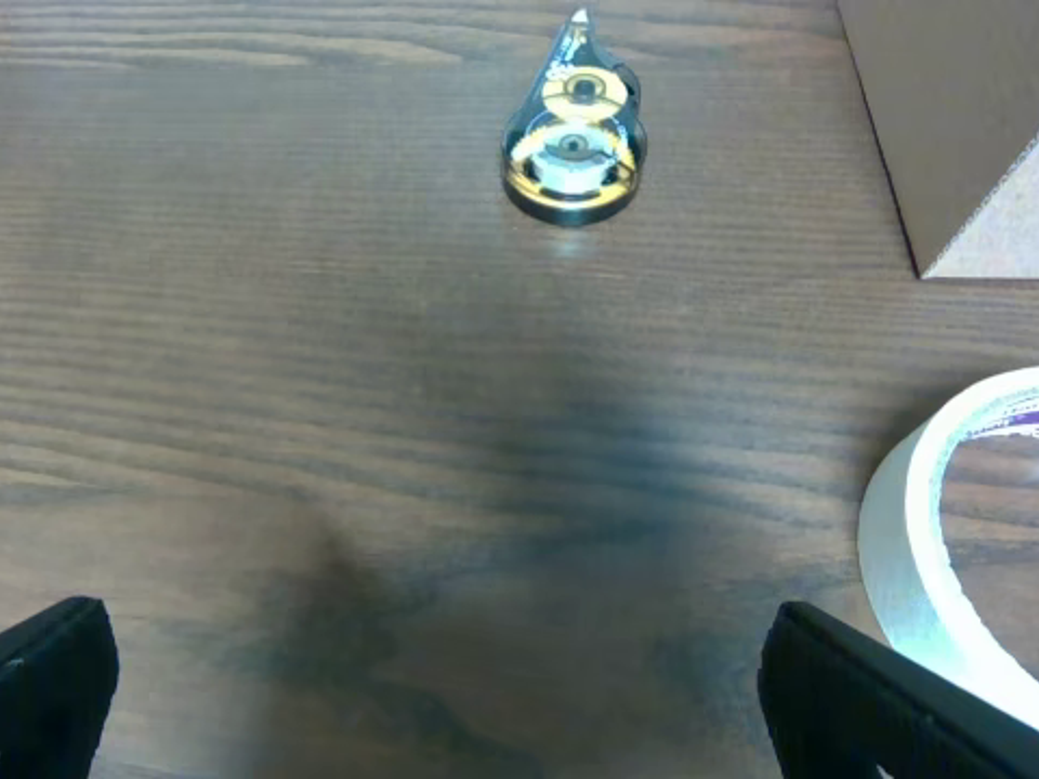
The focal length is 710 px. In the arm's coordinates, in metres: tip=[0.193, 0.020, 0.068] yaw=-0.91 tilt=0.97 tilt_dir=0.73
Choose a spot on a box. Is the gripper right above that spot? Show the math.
Box: at (985, 72)
Going straight down, the gripper lands at: (457, 699)
Offset right in the image ≈ 0.135 m
Offset up in the image ≈ 0.137 m
Image right, in the arm's axes = (cos(yaw), sin(yaw)) = (cos(-0.91), sin(-0.91)) = (0.614, -0.790)
Image up, in the arm's axes = (-sin(yaw), cos(yaw)) = (0.790, 0.614)
Move = offset right × image right + offset up × image up = 0.135 × (0.614, -0.790) + 0.137 × (0.790, 0.614) = (0.191, -0.023) m
Goal = tip + move = (0.193, 0.020) + (0.191, -0.023) = (0.384, -0.003) m
Length of the move = √(0.191² + (-0.023)²) = 0.192 m
Lined up (within 0.02 m)? 0.192 ≥ 0.02, so no
